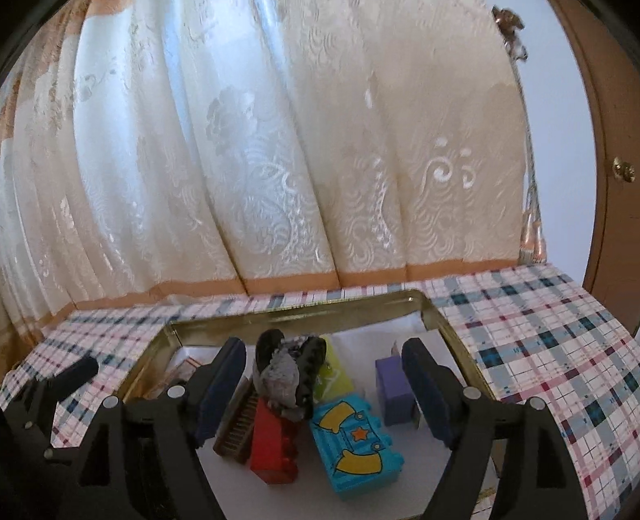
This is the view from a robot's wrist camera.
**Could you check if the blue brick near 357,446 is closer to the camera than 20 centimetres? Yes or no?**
Yes

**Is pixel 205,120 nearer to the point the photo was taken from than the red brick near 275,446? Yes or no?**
No

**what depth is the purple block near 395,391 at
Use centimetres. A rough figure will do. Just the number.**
14

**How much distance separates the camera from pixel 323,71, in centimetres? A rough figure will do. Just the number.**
24

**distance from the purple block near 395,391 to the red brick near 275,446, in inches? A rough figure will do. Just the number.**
3

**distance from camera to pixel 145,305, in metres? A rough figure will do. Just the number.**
0.41

